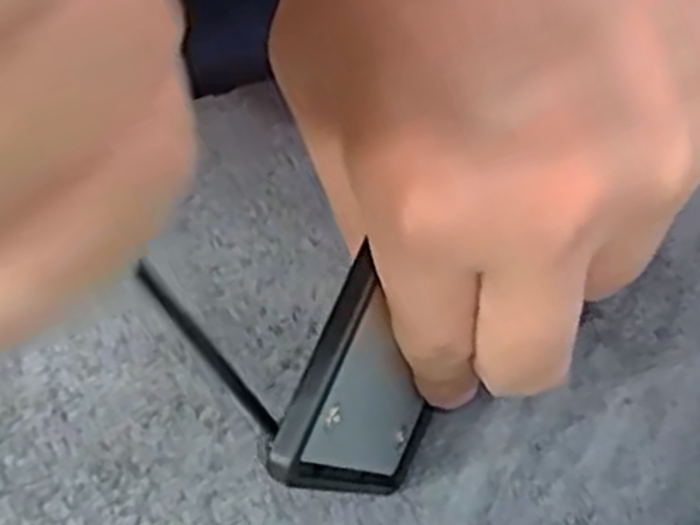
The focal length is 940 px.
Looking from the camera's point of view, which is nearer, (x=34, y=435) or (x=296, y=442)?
(x=296, y=442)

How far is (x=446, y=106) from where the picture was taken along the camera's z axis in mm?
148

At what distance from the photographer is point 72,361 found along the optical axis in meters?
0.263

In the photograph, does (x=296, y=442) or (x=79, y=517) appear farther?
(x=79, y=517)

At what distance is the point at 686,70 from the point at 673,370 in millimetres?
95

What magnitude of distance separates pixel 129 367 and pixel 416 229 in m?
0.127

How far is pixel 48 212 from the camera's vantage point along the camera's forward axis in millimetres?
108

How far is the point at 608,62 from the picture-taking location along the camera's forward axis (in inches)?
5.79

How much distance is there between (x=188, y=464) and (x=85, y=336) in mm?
43

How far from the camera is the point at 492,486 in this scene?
230mm

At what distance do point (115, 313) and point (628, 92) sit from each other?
0.521 feet

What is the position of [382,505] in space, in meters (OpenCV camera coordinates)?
(0.009, 0.059, 0.234)

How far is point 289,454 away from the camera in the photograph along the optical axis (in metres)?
0.173

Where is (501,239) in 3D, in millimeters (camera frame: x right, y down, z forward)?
(25, -4, 153)

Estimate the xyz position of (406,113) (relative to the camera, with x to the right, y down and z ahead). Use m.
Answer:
(0.009, -0.024, 0.152)

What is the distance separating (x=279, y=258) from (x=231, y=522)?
0.218 feet

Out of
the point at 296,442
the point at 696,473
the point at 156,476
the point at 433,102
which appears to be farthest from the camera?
the point at 156,476

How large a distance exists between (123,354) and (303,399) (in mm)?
98

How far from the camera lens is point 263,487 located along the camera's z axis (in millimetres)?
243

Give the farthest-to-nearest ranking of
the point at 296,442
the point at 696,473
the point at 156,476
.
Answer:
the point at 156,476, the point at 696,473, the point at 296,442

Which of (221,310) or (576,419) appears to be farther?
(221,310)

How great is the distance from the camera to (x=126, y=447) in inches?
9.99

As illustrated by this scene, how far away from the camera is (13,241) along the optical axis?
0.354 ft
